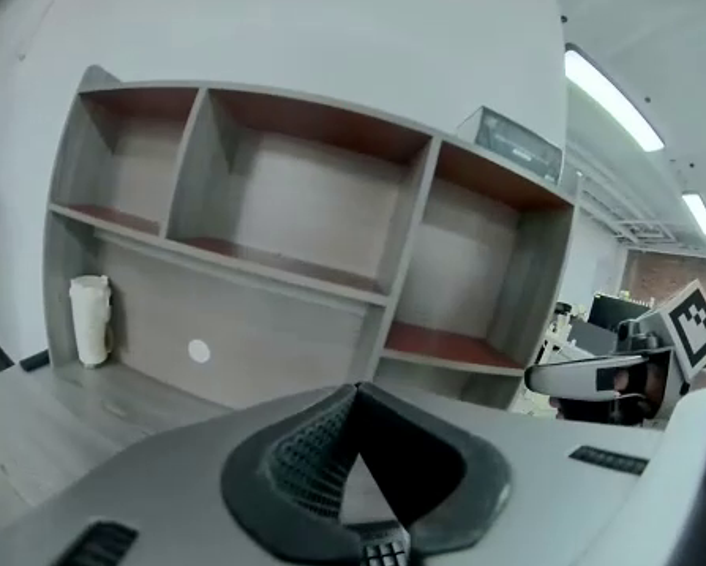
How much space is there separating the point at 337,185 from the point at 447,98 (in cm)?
29.1

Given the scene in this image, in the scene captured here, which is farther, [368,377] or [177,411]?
[177,411]

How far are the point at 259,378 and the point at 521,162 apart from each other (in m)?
0.592

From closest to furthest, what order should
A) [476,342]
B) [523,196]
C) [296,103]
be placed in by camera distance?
[296,103]
[523,196]
[476,342]

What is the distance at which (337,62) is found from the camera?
0.360 meters

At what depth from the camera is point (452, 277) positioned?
43.2 cm

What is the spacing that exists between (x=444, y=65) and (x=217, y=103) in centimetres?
44.3

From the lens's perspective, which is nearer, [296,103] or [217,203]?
[296,103]

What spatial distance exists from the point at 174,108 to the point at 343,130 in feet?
0.997

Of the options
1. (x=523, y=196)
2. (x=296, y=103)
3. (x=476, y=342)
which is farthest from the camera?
(x=476, y=342)

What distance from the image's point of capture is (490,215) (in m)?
0.413

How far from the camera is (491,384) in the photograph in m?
0.395

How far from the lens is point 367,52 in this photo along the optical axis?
358 millimetres

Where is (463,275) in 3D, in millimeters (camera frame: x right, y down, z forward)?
(211, -13, 433)

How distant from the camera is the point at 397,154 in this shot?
0.347m

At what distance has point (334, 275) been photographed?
33.8 cm

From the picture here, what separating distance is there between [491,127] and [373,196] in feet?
0.707

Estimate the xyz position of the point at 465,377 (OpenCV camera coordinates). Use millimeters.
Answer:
(240, 204, 472)

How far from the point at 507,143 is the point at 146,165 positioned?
65.2cm

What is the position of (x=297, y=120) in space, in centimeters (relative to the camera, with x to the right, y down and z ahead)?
(-8.2, -24.1, 30.7)

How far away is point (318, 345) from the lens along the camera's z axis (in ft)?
1.447

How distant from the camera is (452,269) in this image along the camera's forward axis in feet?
1.408

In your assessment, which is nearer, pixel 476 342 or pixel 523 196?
pixel 523 196
